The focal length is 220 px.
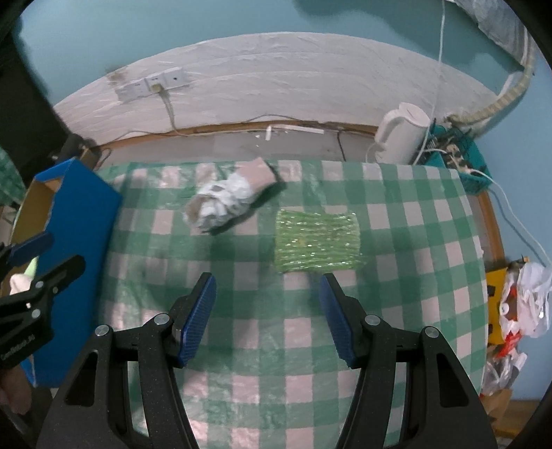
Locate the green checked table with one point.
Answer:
[399, 263]

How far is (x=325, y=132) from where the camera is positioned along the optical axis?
0.823 meters

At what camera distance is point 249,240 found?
26.9 cm

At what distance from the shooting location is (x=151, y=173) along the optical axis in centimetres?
29.0

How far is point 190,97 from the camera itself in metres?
0.686

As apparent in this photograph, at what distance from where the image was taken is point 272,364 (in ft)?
0.685

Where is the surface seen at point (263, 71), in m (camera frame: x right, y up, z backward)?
(-0.038, 0.520, -0.599)

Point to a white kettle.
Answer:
[403, 137]

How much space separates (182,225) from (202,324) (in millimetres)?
213

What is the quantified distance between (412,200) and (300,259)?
0.192 metres

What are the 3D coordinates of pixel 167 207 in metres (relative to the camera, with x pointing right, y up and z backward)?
(-0.154, 0.024, -0.280)

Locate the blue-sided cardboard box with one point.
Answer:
(78, 221)

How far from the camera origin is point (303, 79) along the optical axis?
0.622 metres

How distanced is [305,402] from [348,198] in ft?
0.867

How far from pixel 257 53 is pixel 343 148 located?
0.483 m

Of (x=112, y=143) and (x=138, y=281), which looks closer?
(x=138, y=281)

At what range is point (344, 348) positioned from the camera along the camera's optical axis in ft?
0.240

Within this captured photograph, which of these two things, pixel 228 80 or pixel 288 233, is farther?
pixel 228 80

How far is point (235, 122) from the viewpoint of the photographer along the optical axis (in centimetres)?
82.5

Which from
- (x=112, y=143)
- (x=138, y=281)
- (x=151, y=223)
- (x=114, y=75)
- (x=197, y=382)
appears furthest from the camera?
(x=112, y=143)
